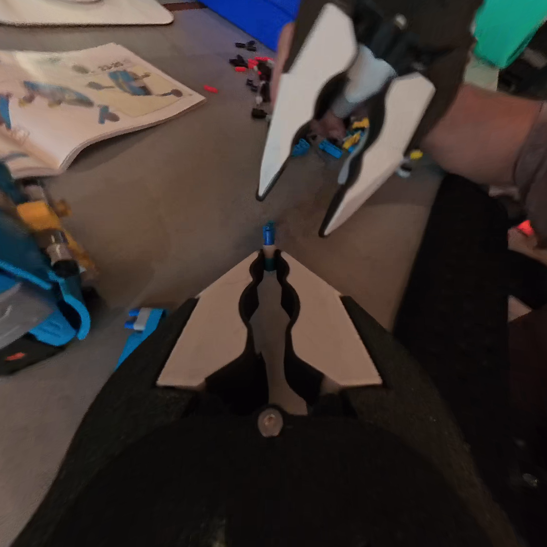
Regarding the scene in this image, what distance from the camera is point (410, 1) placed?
119 millimetres

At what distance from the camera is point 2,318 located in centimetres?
8.0

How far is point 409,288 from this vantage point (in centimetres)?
22.5

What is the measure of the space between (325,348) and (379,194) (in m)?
0.28

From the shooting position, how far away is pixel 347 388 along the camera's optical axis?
6.3 centimetres

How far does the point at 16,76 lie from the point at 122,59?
0.386 feet

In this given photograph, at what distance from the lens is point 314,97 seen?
0.410 ft

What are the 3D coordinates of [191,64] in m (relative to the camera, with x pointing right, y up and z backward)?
(-0.110, 0.281, -0.308)

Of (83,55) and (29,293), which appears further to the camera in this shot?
(83,55)

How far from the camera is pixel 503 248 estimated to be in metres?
0.28

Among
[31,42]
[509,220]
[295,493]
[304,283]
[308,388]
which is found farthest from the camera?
[509,220]

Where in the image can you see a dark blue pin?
(268, 236)

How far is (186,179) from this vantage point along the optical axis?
0.21m

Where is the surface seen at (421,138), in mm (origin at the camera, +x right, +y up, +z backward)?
(87, 79, -134)

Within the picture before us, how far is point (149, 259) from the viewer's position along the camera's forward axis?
0.560 feet

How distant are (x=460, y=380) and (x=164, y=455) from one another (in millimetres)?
214

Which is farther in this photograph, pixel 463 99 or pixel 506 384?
pixel 463 99

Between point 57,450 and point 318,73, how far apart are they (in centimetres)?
23.5
